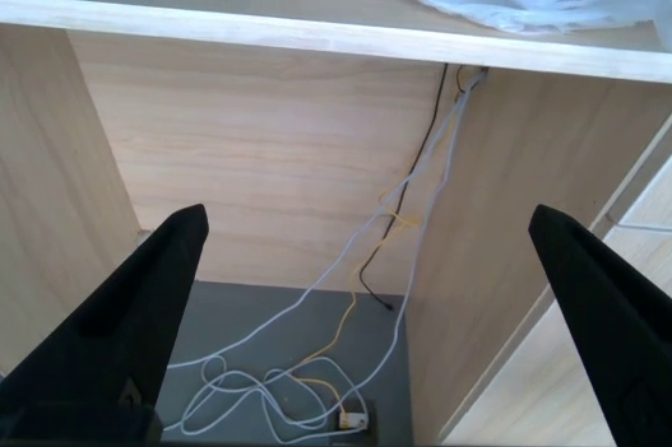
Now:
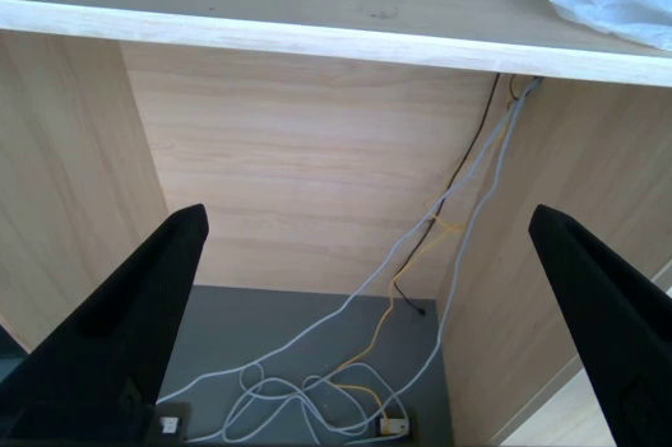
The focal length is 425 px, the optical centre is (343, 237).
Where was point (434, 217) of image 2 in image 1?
[394, 211]
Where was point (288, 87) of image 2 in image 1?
[239, 79]
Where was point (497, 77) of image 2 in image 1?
[445, 68]
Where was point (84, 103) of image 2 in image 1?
[26, 93]
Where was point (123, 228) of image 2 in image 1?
[75, 219]
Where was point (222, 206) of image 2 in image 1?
[185, 200]
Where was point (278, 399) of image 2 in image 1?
[238, 391]
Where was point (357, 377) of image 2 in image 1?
[319, 371]
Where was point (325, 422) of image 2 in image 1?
[284, 415]
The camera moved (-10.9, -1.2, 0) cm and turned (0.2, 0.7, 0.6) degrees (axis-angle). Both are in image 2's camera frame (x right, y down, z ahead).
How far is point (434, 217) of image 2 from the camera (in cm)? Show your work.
Same point in image 1: (394, 211)
Lens distortion: small
With the camera's turn undone = (394, 211) rotated by (-0.2, -0.7, -0.6) degrees = (388, 212)
Shift in x = 388 − 434 = -46 px
Pixels from centre = 388 − 343 = 45 px
Depth = (focal length × move right − pixels from centre × move ahead) ÷ shift = (425 × (-10.9) − 45 × 0) ÷ (-46) = (-4632.5 − 0) ÷ (-46) = -4632.5 ÷ (-46) = 100.7 cm
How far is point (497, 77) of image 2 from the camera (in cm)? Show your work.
Same point in image 1: (445, 68)
Lens distortion: small
With the camera's turn undone = (445, 68) rotated by (-0.2, -0.7, -0.6) degrees = (438, 69)
Shift in x = 438 − 497 = -59 px
Pixels from centre = 438 − 343 = 95 px
Depth = (focal length × move right − pixels from centre × move ahead) ÷ shift = (425 × (-10.9) − 95 × 0) ÷ (-59) = (-4632.5 − 0) ÷ (-59) = -4632.5 ÷ (-59) = 78.5 cm
